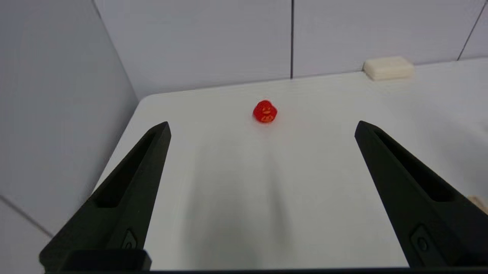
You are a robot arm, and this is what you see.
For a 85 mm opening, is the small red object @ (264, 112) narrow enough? yes
